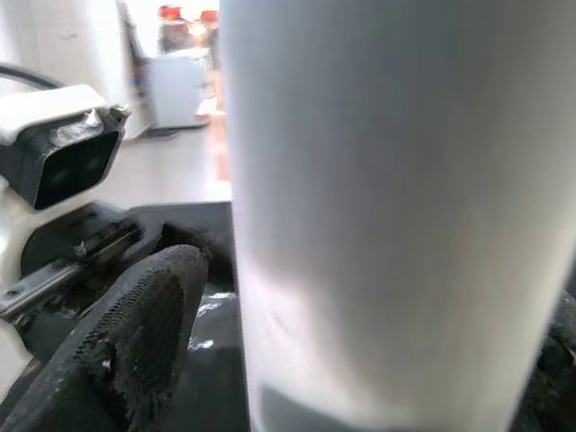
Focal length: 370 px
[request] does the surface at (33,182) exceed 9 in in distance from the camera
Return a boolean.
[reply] False
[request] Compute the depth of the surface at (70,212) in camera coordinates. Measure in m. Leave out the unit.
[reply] 0.167
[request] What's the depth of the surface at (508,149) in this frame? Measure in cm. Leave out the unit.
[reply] 4.0
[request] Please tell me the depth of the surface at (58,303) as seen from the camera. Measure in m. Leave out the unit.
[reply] 0.148
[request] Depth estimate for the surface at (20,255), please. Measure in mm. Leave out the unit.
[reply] 153
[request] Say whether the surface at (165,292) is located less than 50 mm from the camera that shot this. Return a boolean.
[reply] False
